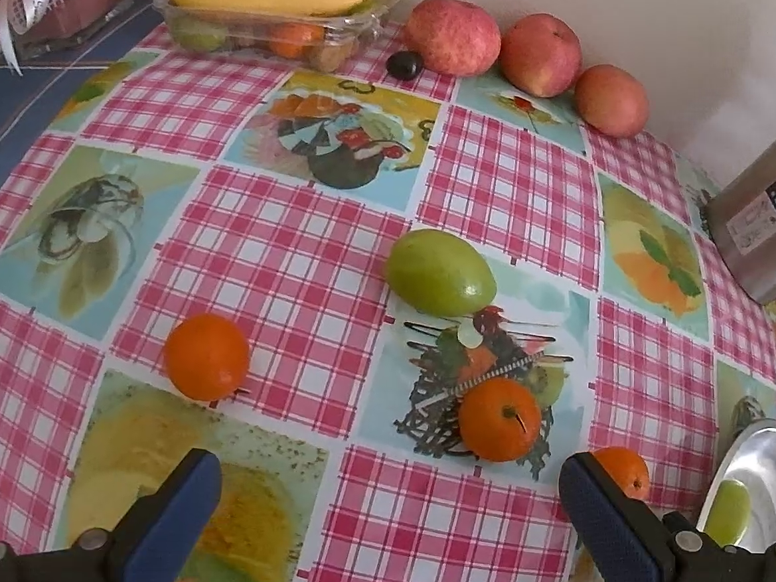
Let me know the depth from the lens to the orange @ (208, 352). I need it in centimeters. 14.6 centimeters
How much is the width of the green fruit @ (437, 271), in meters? 0.037 meters
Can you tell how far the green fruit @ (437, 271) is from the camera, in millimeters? 174 millimeters
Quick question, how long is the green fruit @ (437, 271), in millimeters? 53 millimeters
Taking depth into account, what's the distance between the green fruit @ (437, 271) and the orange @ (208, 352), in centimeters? 10.1 centimeters
